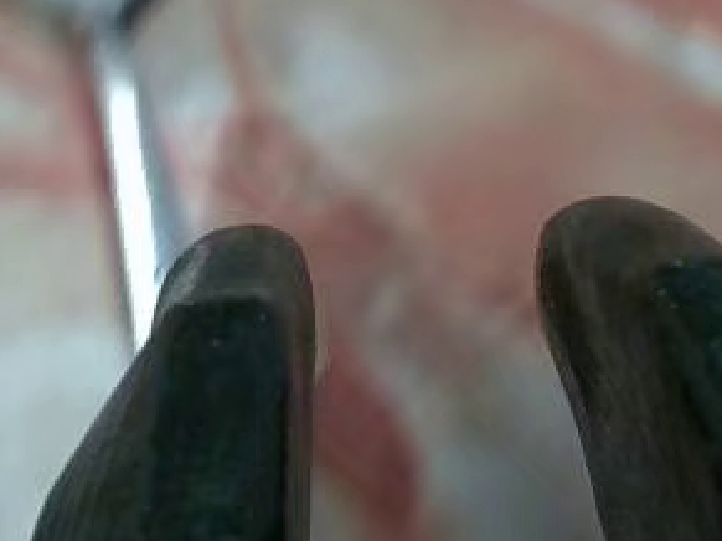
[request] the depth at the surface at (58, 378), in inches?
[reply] About 4.3 in
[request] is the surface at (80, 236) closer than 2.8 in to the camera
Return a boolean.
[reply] False
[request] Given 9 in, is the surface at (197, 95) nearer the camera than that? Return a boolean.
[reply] True
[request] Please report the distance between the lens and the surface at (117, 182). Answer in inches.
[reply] About 4.9 in
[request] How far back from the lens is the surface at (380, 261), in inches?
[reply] About 5.0 in
